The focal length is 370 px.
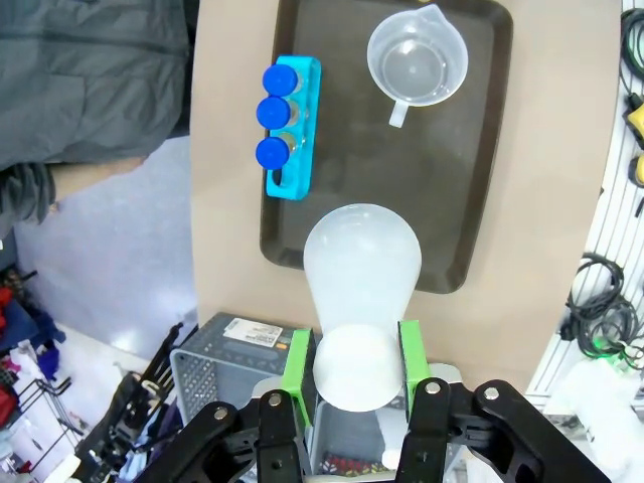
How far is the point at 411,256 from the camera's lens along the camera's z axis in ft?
0.75

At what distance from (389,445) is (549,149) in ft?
1.56

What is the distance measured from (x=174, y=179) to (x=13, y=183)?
1214mm

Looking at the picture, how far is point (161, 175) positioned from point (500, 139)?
1496 mm

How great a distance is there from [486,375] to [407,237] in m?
0.44

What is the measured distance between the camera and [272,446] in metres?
0.09

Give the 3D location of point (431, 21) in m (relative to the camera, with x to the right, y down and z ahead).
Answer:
(0.103, -0.218, 0.297)

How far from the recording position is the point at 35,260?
1.98m

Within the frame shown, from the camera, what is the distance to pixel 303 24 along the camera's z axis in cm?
40.7

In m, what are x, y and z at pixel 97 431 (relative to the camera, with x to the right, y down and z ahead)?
(-1.340, 1.084, 1.667)

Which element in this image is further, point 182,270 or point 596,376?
point 182,270

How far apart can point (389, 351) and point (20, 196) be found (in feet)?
1.75

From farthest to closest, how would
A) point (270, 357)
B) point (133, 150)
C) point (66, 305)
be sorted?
point (66, 305), point (133, 150), point (270, 357)

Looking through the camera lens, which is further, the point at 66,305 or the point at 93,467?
the point at 66,305

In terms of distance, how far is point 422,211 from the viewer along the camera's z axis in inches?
18.51

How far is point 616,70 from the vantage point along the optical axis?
0.34 m

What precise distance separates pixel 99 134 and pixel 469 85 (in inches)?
20.12

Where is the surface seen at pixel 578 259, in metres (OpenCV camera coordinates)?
(0.375, 0.017, 0.451)

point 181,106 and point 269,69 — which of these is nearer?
point 269,69

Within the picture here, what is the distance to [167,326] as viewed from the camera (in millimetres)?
1877

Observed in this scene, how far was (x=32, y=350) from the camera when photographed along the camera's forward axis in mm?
2053

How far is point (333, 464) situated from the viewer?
658 millimetres

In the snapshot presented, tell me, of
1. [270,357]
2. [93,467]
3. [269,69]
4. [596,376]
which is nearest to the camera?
[269,69]
